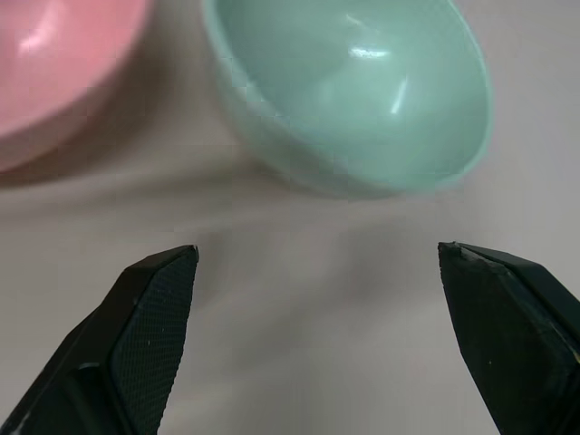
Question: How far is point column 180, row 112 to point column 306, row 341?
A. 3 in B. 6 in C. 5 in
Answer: C. 5 in

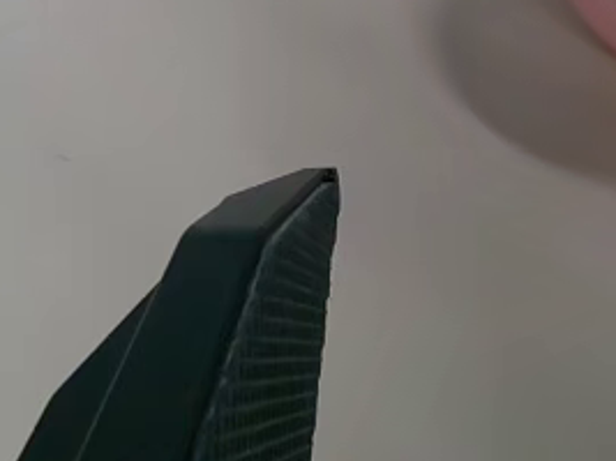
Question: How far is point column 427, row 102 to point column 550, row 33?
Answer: 2 in

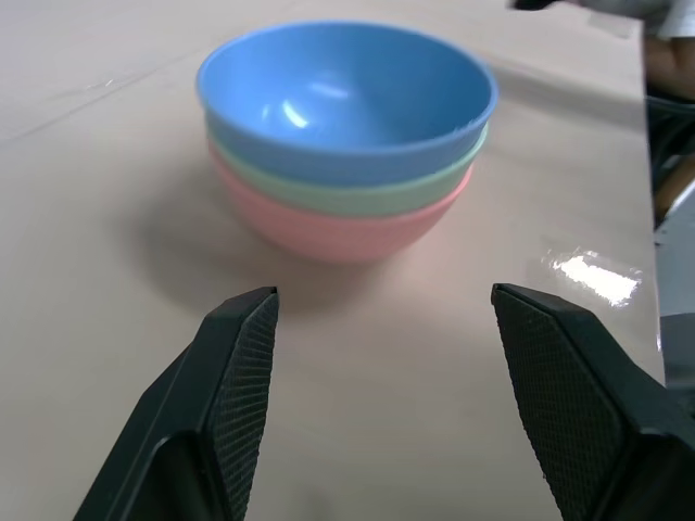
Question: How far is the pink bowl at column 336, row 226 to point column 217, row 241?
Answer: 3 in

